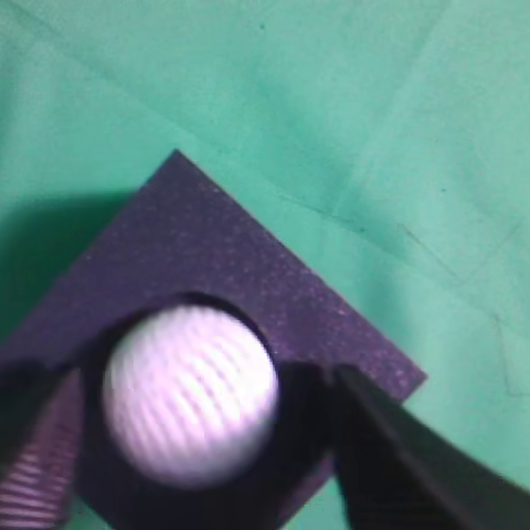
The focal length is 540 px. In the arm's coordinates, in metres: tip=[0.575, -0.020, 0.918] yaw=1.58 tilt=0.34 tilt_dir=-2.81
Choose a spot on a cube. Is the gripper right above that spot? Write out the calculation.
Cube: pixel (237, 266)
Where the gripper would land: (201, 358)
Gap right in the image ≈ 0.007 m
Gap up in the image ≈ 0.020 m
Image right, in the arm's axes = (cos(yaw), sin(yaw)) = (cos(1.58), sin(1.58)) = (-0.009, 1.000)
Image up, in the arm's axes = (-sin(yaw), cos(yaw)) = (-1.000, -0.009)
Move = gap right × image right + gap up × image up = 0.007 × (-0.009, 1.000) + 0.020 × (-1.000, -0.009) = (-0.020, 0.007) m
Target = tip + move = (0.575, -0.020) + (-0.020, 0.007) = (0.555, -0.013) m
Distance to move = √((-0.020)² + 0.007²) = 0.021 m
Lined up (within 0.02 m)? 0.021 ≥ 0.02, so no
